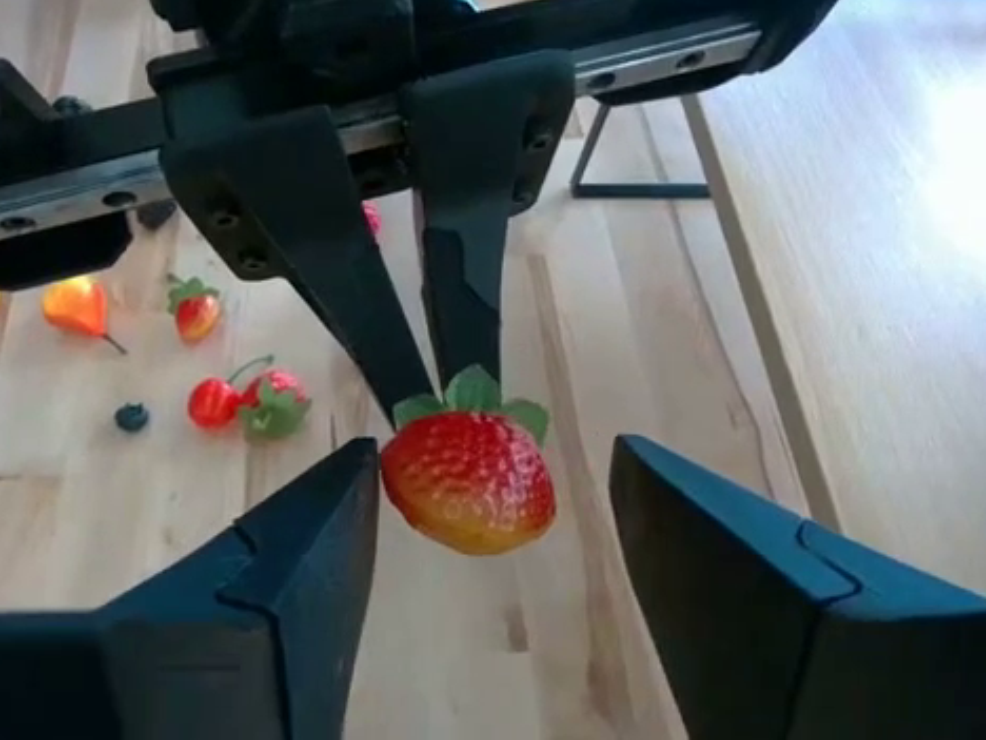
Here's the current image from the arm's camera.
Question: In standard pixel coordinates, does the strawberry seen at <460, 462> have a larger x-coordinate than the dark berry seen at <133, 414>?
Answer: yes

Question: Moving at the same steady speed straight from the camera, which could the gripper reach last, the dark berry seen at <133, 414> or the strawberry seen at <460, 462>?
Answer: the dark berry

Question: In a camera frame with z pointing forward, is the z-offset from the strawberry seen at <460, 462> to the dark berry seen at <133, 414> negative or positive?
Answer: positive

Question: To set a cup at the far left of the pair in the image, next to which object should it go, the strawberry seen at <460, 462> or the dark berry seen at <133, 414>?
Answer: the dark berry

